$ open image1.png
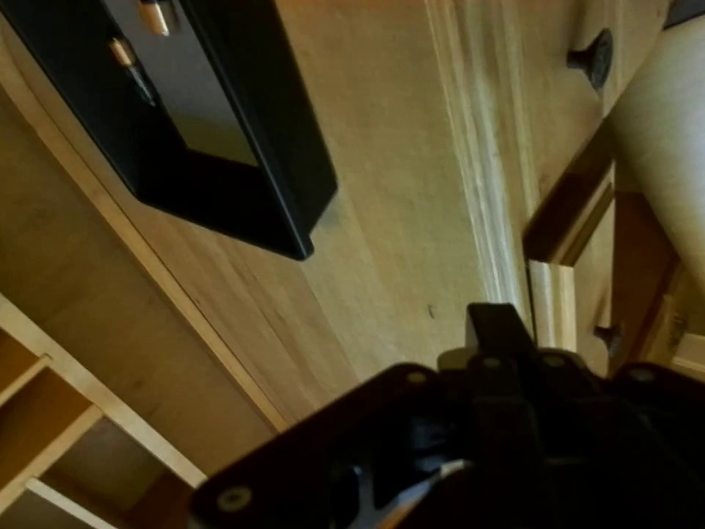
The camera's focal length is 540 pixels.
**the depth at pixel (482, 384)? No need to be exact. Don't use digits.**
twelve centimetres

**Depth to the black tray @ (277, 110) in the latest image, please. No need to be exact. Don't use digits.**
twenty-seven centimetres

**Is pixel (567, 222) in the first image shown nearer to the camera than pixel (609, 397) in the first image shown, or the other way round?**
pixel (609, 397) in the first image shown

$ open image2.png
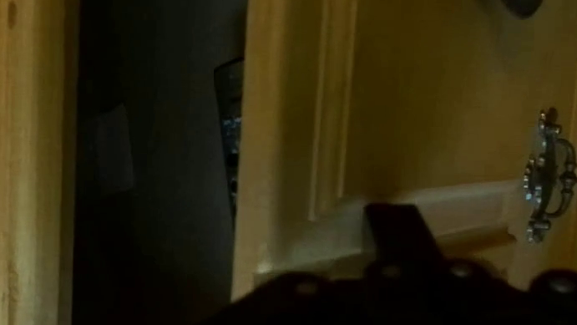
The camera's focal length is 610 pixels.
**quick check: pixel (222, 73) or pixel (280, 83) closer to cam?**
pixel (280, 83)

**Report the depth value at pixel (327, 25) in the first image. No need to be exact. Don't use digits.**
twenty-four centimetres

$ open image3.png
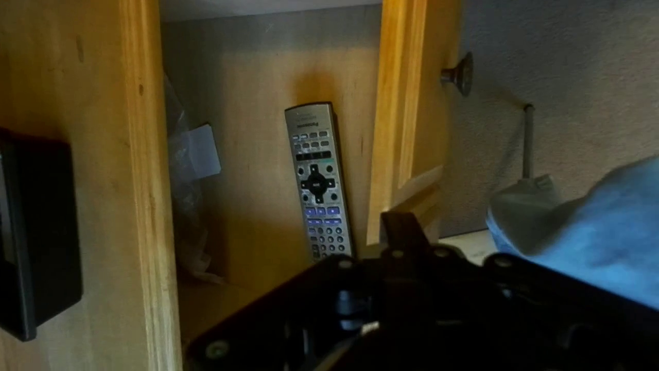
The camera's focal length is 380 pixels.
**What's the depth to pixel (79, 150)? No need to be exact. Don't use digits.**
thirty-two centimetres

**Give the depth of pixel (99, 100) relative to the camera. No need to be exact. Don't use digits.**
twenty-nine centimetres

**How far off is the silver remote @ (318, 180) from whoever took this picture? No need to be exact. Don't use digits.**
thirty-eight centimetres

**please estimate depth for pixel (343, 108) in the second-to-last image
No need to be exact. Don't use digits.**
sixteen centimetres

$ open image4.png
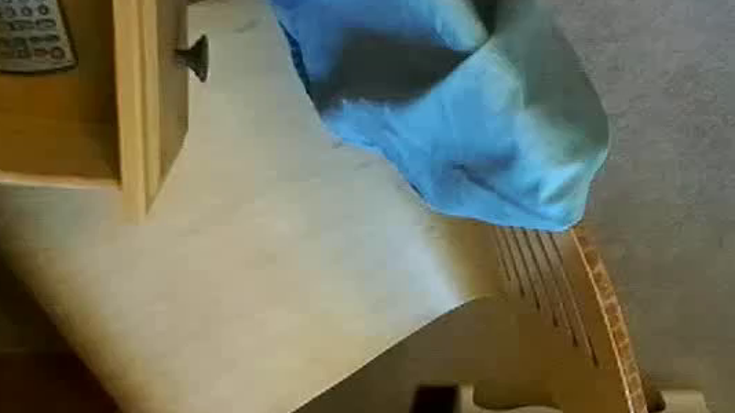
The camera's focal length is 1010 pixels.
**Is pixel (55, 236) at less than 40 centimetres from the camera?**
no

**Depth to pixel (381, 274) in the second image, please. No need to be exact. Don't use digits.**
thirteen centimetres

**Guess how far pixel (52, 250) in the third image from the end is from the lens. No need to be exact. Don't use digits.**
twenty centimetres

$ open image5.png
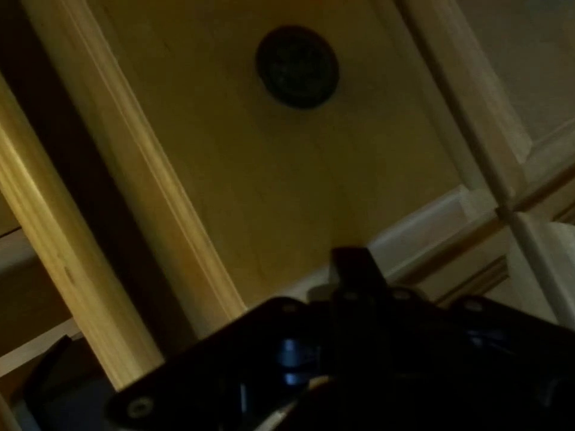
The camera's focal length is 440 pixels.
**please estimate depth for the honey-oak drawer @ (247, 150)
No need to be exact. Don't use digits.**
sixteen centimetres

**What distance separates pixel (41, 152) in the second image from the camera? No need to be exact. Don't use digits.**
nineteen centimetres

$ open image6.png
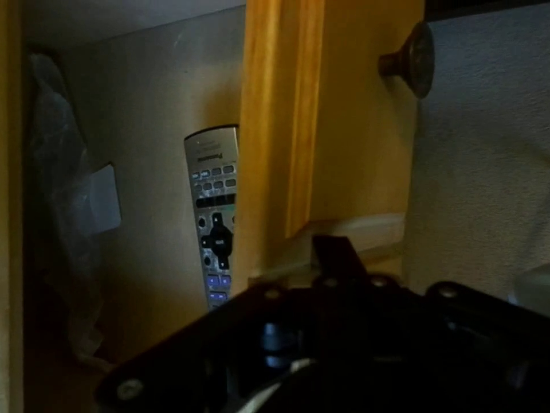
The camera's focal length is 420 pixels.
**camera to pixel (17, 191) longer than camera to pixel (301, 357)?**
yes

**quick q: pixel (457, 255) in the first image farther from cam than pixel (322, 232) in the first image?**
no

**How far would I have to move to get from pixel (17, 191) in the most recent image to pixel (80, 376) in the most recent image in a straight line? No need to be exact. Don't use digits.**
twenty-three centimetres

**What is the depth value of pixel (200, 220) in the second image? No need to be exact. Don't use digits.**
thirty-seven centimetres

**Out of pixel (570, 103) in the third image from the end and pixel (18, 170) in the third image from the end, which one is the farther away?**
pixel (18, 170) in the third image from the end

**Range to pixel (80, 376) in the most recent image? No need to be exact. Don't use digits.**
thirty-nine centimetres

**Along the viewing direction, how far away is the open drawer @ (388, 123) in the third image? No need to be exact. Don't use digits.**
twenty-four centimetres

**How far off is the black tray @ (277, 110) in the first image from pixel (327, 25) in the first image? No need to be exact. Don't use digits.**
five centimetres

